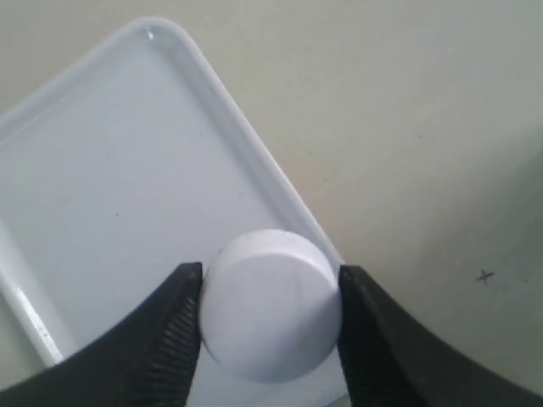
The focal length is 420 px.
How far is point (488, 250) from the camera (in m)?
0.250
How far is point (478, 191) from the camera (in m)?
0.250
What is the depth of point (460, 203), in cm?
25.2
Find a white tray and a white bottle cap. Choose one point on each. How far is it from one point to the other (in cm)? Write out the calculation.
White tray: at (134, 165), depth ~ 27.2 cm
White bottle cap: at (268, 286), depth ~ 10.5 cm
Gap in the image plane ~ 9.6 cm
Depth gap = 27.2 - 10.5 = 16.7 cm
Total distance = sqrt(gap in the image plane**2 + depth gap**2) = sqrt(9.6**2 + 16.7**2) = 19.3 cm
